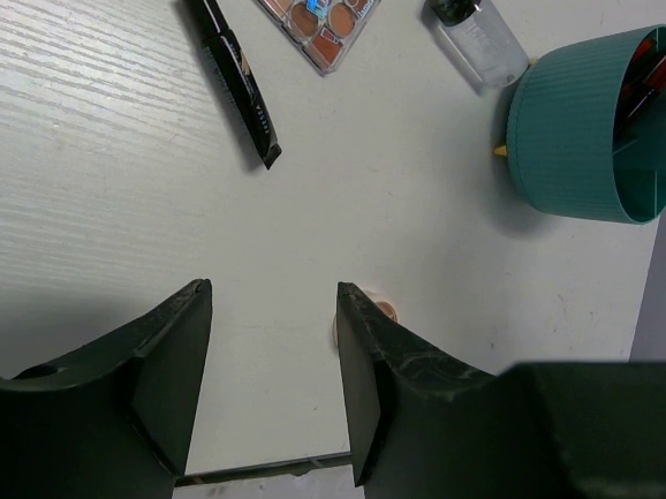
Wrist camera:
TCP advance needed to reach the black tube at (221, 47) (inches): 5
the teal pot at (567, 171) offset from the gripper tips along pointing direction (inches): 7
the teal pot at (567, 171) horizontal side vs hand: right
